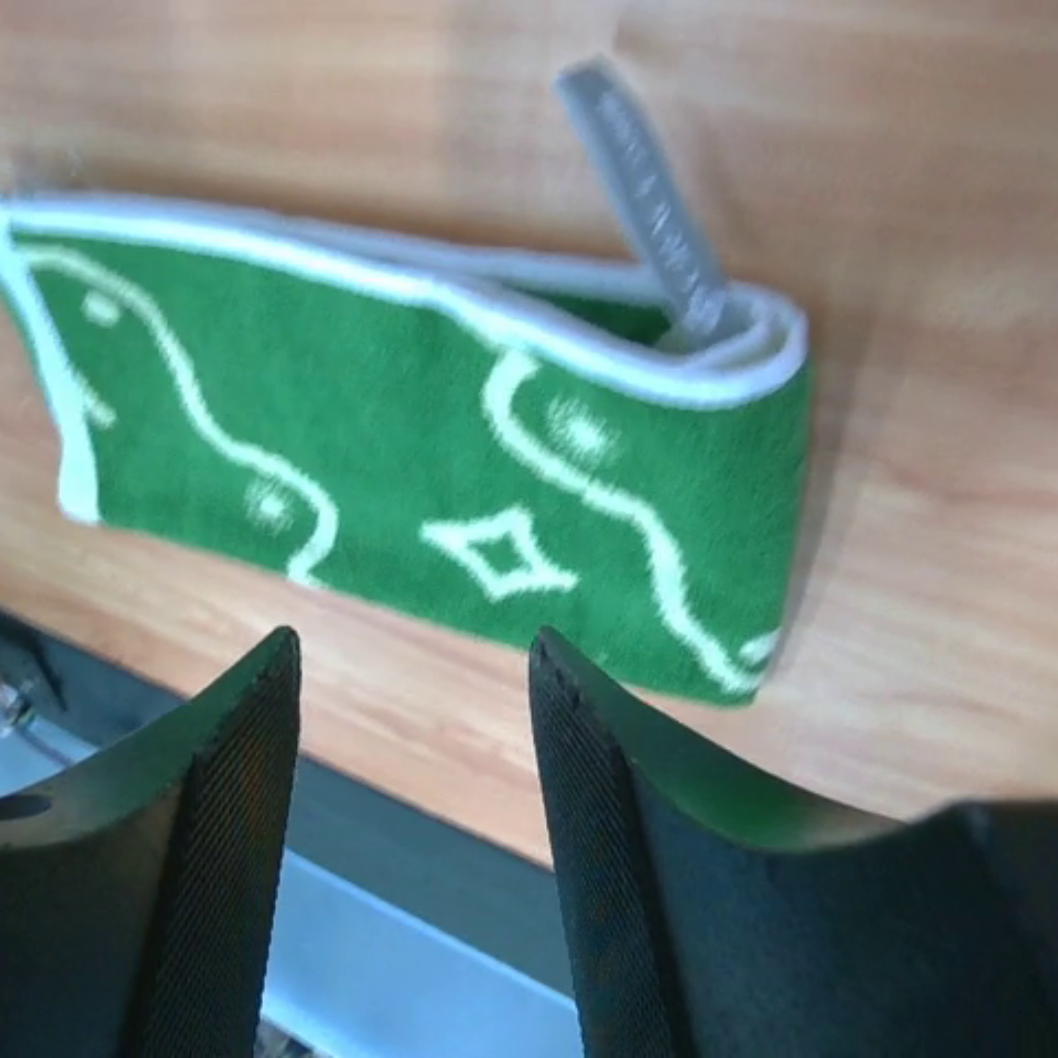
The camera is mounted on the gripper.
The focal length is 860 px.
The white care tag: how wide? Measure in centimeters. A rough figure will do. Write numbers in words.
One centimetre
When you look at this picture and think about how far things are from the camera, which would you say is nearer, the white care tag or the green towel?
The white care tag
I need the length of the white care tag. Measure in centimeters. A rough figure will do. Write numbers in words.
Six centimetres
